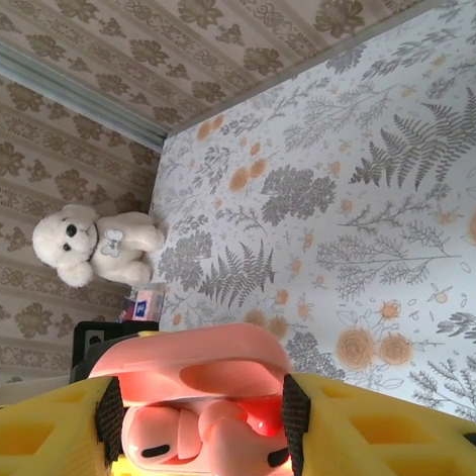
If the earbuds at x=166, y=440 were pushed to the right in the image, would it end up nearer the photo's centre? -> yes
When the earbuds at x=166, y=440 is dragged toward the photo's centre, which side of it leads, left or right? -> right
